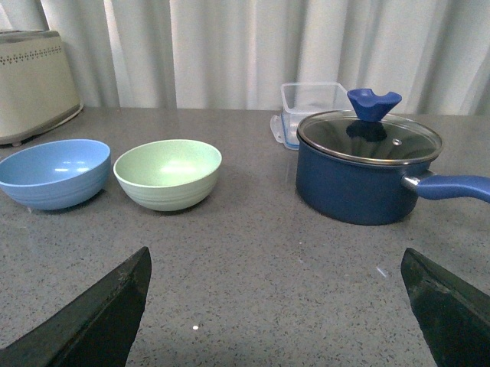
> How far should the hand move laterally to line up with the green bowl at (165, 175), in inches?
left by 5.0 inches
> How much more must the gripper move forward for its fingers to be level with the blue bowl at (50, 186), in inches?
around 8.7 inches
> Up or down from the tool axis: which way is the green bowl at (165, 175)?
down
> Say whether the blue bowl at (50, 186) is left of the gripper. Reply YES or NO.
YES
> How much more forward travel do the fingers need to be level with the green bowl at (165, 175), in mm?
around 320 millimetres
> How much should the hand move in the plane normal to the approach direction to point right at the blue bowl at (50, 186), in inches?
left by 9.1 inches and down by 4.0 inches
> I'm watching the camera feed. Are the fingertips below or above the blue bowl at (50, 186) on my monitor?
below
